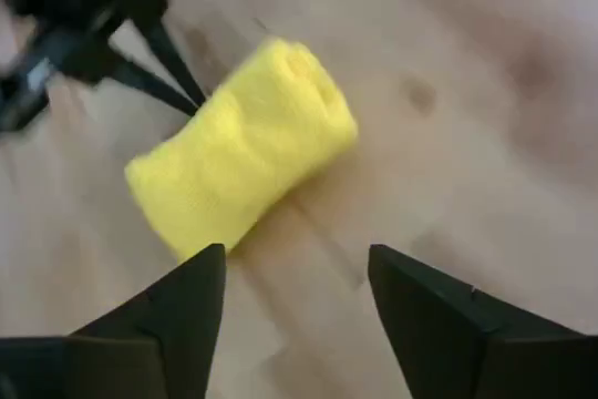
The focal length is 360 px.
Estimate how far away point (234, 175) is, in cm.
16.6
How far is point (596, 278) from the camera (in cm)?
13.0
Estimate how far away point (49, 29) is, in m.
0.179
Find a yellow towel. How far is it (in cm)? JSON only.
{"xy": [272, 125], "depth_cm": 16.2}
